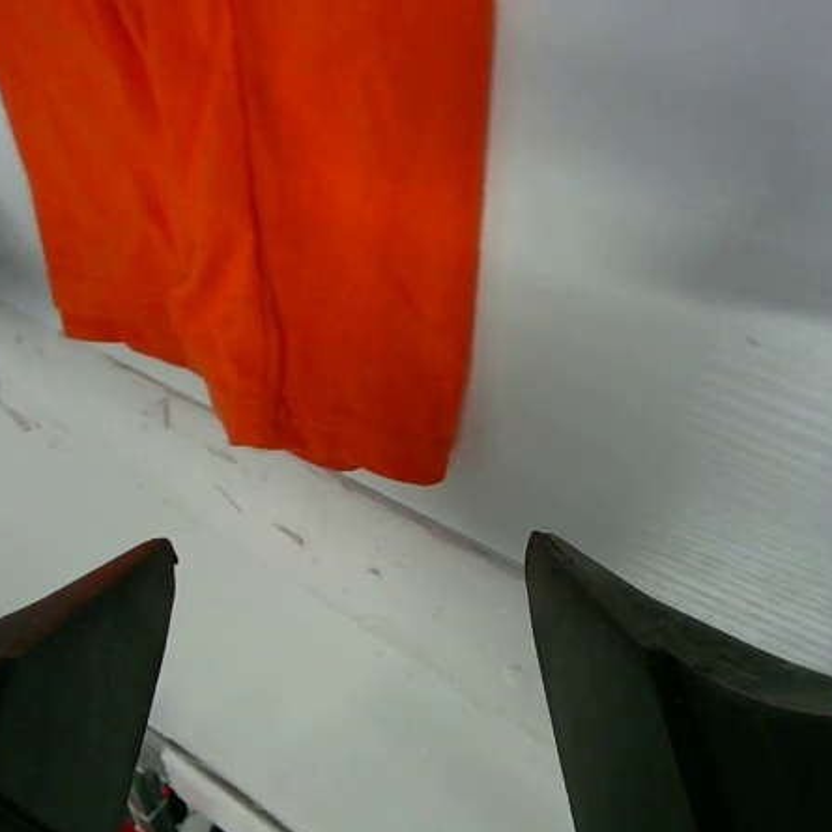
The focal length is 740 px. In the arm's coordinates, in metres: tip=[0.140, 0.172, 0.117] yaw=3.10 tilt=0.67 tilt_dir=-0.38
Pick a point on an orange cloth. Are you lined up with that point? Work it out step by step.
Orange cloth: pixel (257, 169)
Going straight down, the gripper lands at: (559, 349)
Gap right in the picture ≈ -0.092 m
Gap up in the picture ≈ 0.040 m
Picture right, in the arm's axes = (cos(yaw), sin(yaw)) = (cos(3.10), sin(3.10)) = (-0.999, 0.042)
Picture up, in the arm's axes = (-sin(yaw), cos(yaw)) = (-0.042, -0.999)
Move = gap right × picture right + gap up × picture up = -0.092 × (-0.999, 0.042) + 0.040 × (-0.042, -0.999) = (0.090, -0.044) m
Target = tip + move = (0.140, 0.172) + (0.090, -0.044) = (0.230, 0.128) m
Distance to move = √(0.090² + (-0.044)²) = 0.100 m
Lined up (within 0.02 m)? 0.100 ≥ 0.02, so no
